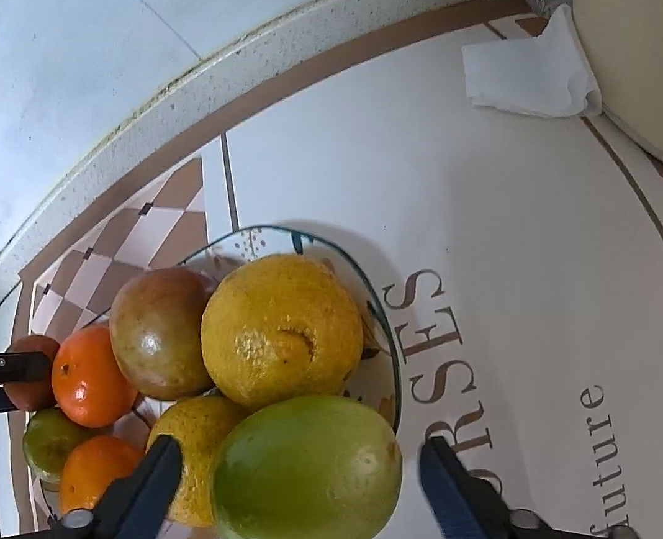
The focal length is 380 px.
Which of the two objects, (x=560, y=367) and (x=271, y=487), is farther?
(x=560, y=367)

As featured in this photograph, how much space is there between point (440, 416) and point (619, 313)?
0.097m

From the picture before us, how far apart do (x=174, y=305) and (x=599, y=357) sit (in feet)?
0.600

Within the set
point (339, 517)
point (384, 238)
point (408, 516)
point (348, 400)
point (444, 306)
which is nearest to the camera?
point (339, 517)

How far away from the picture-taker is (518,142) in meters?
0.187

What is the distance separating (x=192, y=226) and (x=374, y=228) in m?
0.132

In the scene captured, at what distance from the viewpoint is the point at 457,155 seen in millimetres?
198

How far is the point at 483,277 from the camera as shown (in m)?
0.168

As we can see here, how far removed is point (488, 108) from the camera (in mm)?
203

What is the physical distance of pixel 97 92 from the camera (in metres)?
0.254

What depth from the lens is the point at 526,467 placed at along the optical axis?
0.419 feet

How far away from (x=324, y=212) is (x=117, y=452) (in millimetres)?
173

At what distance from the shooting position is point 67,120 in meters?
0.261

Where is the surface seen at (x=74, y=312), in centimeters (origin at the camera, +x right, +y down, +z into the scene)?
(-22.9, 3.0, 28.7)

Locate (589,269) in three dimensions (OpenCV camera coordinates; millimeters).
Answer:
(120, -6, 149)

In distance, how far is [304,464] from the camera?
89 mm

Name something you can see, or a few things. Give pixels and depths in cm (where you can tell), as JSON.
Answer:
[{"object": "glass bowl", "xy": [380, 377]}, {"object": "green fruit", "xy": [306, 482], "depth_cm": 8.6}]

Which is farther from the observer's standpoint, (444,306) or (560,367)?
(444,306)
